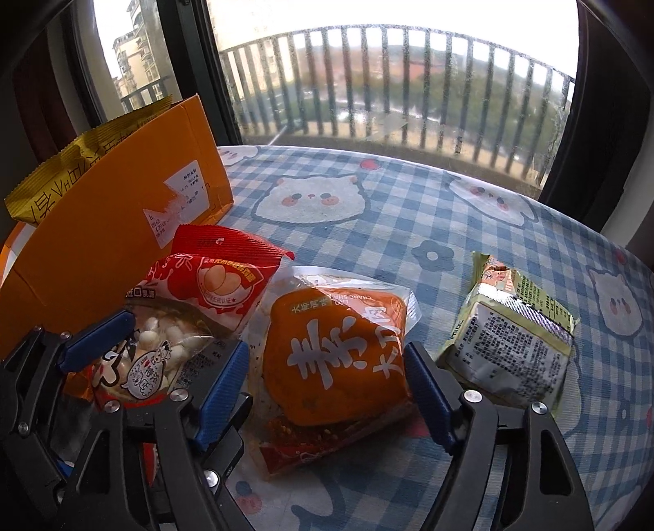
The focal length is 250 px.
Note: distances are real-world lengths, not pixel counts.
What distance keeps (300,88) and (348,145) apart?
161mm

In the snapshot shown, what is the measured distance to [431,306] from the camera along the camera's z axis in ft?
0.467

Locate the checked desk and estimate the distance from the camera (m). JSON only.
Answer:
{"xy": [409, 213], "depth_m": 0.192}

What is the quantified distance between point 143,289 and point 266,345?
0.274 ft

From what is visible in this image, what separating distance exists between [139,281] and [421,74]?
0.473m

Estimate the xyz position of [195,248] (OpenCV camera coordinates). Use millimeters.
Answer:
(-77, -19, 135)

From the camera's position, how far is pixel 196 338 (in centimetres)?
10.9

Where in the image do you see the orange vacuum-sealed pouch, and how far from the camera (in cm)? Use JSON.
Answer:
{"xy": [335, 347], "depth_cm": 9.7}

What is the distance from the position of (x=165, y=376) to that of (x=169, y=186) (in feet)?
0.424

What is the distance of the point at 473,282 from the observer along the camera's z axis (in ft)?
0.465

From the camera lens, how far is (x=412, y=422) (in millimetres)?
106

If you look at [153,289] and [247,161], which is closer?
[153,289]

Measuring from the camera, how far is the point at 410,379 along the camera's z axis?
0.296 ft

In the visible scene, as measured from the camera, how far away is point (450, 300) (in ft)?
0.469

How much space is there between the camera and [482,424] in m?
0.054

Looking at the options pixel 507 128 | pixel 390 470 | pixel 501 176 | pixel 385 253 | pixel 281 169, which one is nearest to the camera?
pixel 390 470

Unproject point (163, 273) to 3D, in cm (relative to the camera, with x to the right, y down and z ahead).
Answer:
(-8.9, -0.4, 11.9)

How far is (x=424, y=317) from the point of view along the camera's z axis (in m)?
0.139

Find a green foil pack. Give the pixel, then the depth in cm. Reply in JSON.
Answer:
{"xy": [507, 339], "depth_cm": 10.0}

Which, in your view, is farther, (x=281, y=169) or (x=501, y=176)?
(x=501, y=176)
